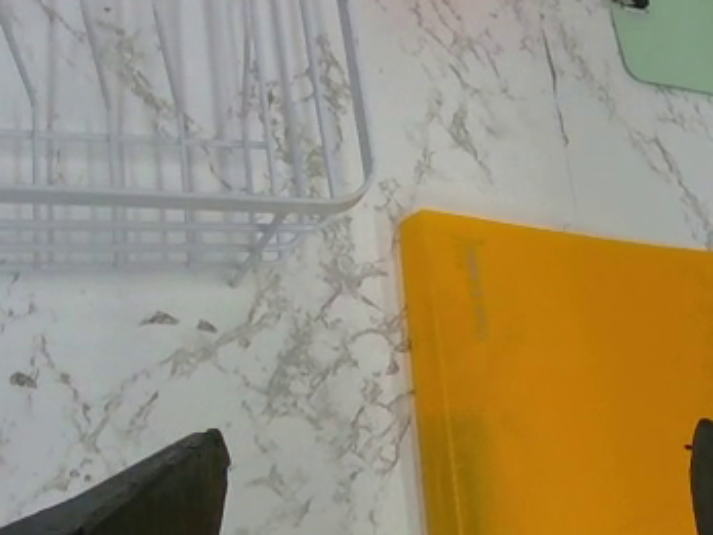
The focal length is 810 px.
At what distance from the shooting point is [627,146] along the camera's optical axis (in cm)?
51.2

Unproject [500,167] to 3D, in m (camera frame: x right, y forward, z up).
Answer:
(0.086, 0.474, 0.059)

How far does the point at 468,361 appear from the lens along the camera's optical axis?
0.393 meters

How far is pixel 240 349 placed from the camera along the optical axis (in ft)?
1.261

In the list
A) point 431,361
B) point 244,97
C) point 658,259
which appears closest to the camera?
point 431,361

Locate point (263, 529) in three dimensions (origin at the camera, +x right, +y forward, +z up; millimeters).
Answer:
(-41, 353, -116)

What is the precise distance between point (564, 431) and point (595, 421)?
0.074 feet

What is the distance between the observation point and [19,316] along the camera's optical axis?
364 millimetres

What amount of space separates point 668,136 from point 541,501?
278 mm

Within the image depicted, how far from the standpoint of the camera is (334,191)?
1.427 ft

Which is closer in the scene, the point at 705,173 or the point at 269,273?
the point at 269,273

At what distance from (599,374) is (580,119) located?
174mm

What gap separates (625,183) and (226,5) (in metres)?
0.257

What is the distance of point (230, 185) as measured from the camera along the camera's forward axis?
419 mm

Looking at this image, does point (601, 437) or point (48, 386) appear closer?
point (48, 386)

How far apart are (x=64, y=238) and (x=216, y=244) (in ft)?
0.215

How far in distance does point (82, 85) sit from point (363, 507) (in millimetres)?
244

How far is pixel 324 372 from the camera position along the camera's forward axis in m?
0.391

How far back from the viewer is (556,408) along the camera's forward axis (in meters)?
0.405

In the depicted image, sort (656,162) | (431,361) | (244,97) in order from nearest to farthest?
1. (431,361)
2. (244,97)
3. (656,162)

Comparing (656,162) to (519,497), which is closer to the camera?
(519,497)

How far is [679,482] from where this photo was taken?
417 millimetres

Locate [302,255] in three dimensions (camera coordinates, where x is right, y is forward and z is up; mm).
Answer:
(-26, 414, 5)
